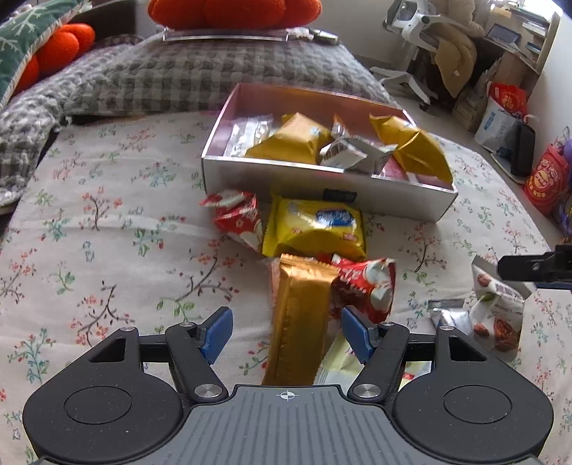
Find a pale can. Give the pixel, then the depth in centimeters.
This image doesn't seem to have a pale can in it.
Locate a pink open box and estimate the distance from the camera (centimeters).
(324, 176), 23 cm
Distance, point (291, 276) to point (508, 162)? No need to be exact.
184 cm
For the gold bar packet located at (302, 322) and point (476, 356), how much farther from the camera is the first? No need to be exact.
10 cm more distance.
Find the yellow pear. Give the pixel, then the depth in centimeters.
I don't see a yellow pear.
